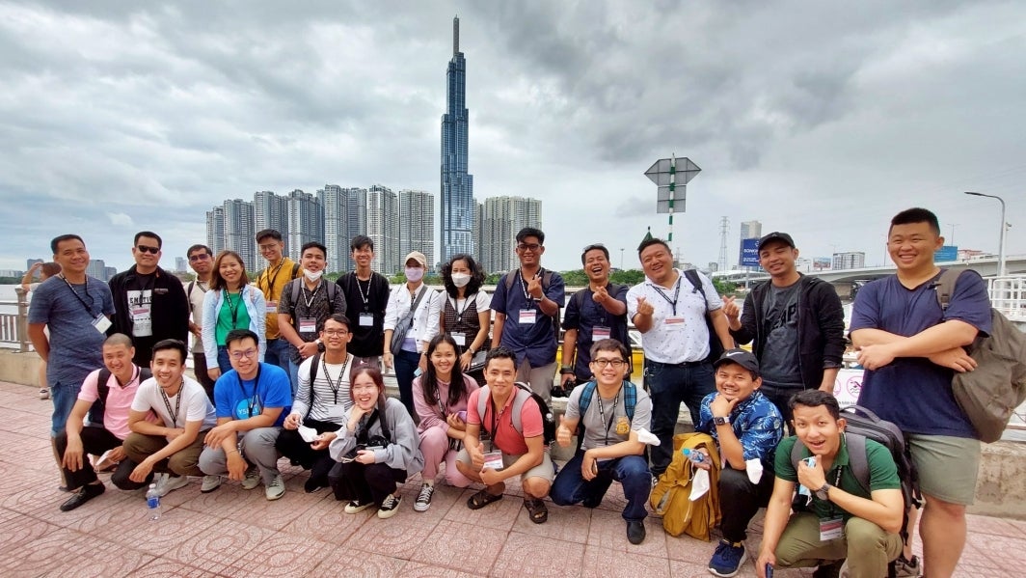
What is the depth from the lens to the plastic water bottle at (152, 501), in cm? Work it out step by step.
Edge pixels: (150, 483), (156, 519)
Actual span across the line of sight ≈ 25.2 cm
Span in pixels = √((156 - 150)² + (519 - 483)²) = 36 px
Focal length ≈ 420 px
Distance = focal length · actual span / span in pixels = 420 · 25.2 / 36 = 294.0 cm
